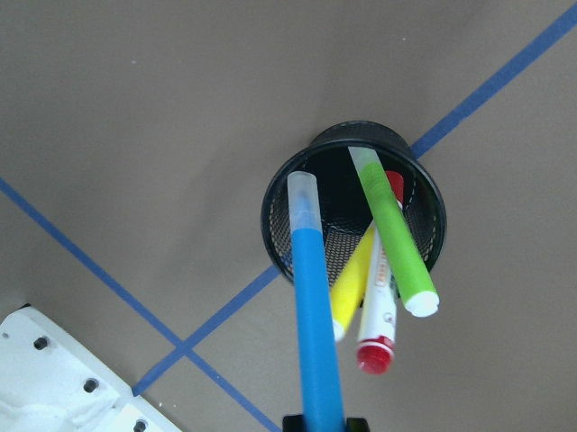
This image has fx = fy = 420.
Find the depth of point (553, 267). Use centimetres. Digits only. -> 28.5
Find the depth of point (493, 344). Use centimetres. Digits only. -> 31.2
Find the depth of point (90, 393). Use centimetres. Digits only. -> 38.8
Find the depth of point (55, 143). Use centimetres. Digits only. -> 32.7
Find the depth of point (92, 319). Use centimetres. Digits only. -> 38.1
